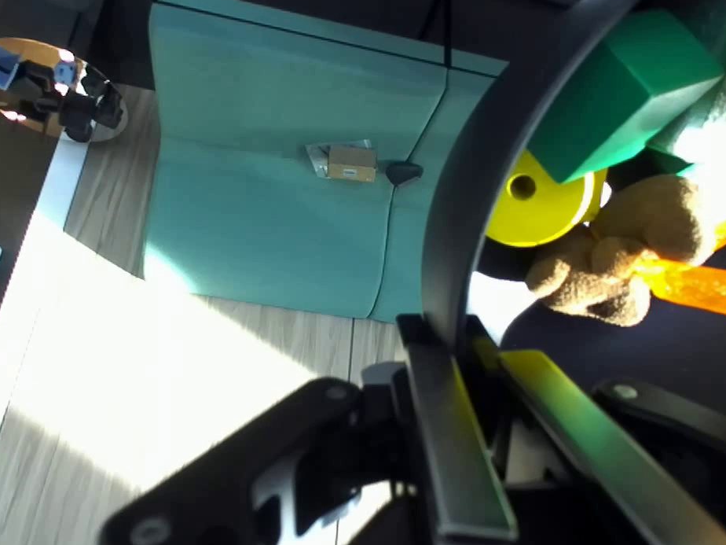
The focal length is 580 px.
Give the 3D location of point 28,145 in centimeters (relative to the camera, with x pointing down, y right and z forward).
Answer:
(-61.9, -162.6, 273.4)

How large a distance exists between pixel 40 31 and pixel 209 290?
91.5 centimetres

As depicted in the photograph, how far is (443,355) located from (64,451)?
177.3cm

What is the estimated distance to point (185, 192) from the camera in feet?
5.933

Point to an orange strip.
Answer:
[711,289]

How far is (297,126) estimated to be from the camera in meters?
1.696

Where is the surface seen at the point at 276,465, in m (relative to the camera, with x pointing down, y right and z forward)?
(0.031, -0.014, 0.093)

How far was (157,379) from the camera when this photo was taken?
68.97 inches

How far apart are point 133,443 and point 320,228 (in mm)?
858

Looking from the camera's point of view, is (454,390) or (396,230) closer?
(454,390)

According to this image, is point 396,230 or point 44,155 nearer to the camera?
point 396,230

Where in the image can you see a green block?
[625,105]

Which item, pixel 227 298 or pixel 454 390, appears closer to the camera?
pixel 454 390

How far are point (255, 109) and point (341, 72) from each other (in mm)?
295

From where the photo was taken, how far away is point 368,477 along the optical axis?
0.122m

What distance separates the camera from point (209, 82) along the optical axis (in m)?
1.571

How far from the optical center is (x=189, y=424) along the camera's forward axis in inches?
67.45

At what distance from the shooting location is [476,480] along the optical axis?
0.085 m

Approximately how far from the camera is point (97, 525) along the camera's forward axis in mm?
1538
